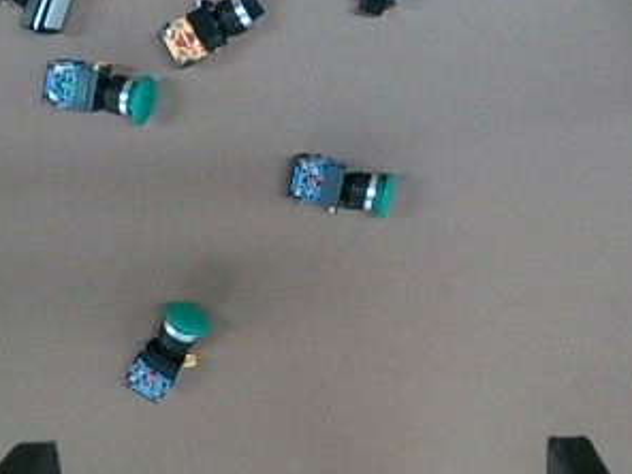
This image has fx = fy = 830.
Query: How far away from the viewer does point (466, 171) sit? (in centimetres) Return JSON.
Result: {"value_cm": 65.2}
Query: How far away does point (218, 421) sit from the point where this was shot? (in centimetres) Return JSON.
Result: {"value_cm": 72.0}
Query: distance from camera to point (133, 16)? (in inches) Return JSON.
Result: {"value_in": 25.1}
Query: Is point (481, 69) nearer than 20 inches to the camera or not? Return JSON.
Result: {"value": false}
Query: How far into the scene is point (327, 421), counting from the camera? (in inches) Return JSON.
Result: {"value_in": 28.1}
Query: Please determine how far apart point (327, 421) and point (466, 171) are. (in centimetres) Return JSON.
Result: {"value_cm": 24.1}
